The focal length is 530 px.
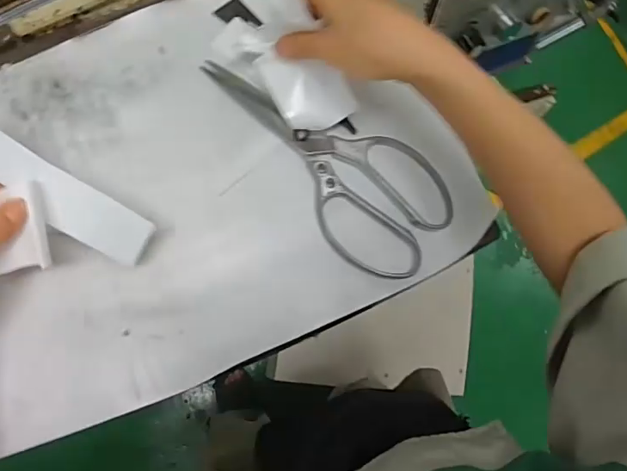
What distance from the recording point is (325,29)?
0.329 metres

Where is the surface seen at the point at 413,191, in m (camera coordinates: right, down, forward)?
(0.077, -0.032, 0.396)

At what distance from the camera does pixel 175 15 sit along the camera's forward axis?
0.408 metres

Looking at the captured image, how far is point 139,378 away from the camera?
0.335 meters

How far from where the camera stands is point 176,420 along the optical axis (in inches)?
48.05

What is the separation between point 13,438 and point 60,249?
0.468 feet

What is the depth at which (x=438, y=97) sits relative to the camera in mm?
313

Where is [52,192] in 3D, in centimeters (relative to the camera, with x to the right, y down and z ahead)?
(-15.6, -2.6, 29.2)

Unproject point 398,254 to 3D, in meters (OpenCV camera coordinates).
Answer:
(0.063, 0.014, 0.385)

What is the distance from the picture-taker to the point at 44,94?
0.370 metres

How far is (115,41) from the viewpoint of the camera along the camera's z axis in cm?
39.6

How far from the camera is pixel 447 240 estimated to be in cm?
39.6

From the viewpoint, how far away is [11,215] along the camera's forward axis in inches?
10.95
